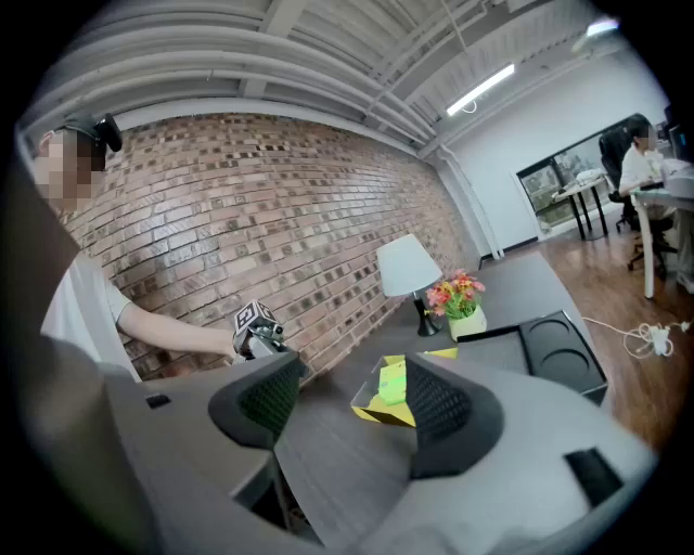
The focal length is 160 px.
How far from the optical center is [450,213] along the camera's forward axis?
2354 mm

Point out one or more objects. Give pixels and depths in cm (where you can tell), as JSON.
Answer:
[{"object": "open yellow box", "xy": [374, 410]}, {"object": "green tissue pack", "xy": [390, 382], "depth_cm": 32.7}]

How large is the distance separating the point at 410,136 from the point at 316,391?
9.696 ft

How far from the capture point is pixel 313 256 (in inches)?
29.58

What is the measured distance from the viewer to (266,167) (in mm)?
724

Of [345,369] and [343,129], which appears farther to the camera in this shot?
[343,129]

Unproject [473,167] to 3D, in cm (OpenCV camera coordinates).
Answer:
(224.3, -194.5, 219.6)

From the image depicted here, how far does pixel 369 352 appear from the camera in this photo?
634 millimetres

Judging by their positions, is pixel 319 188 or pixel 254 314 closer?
pixel 254 314

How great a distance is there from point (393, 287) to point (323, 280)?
345mm

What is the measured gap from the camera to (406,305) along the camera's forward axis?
95.9 cm

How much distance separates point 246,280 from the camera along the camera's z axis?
1.838ft

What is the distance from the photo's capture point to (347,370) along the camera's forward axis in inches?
22.68

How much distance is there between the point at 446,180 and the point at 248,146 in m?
3.460

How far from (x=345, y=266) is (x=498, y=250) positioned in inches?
124.58

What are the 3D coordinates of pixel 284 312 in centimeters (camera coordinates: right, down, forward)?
(-25.1, 14.7, 60.9)

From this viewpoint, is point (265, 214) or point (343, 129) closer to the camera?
point (265, 214)

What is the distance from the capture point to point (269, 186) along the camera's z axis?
0.709m
